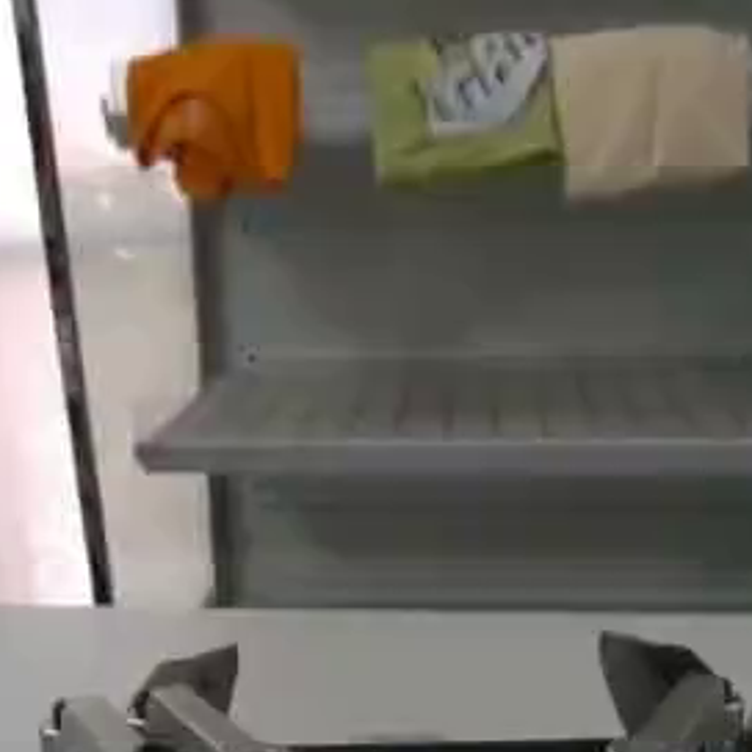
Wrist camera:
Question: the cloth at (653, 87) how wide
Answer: 0.186 meters

